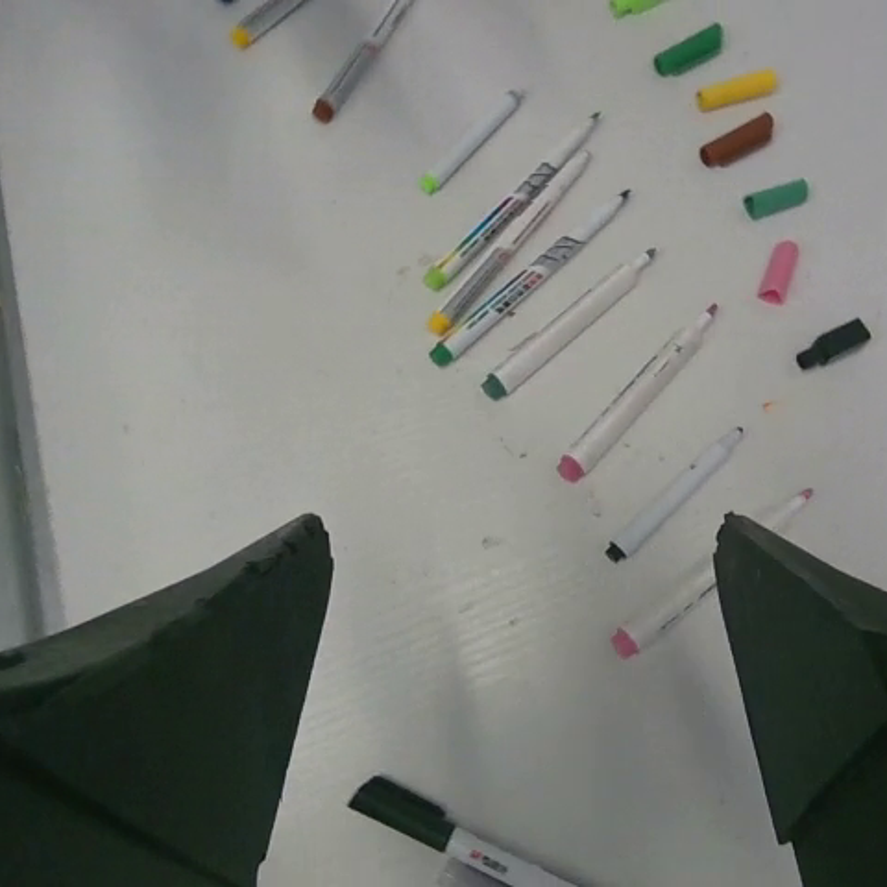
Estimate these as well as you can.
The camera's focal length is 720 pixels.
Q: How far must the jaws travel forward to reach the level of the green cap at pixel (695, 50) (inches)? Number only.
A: 13.2
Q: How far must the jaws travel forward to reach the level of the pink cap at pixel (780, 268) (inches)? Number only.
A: 8.2
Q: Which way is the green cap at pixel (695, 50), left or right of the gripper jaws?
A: right
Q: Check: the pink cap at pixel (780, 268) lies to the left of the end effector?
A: nope
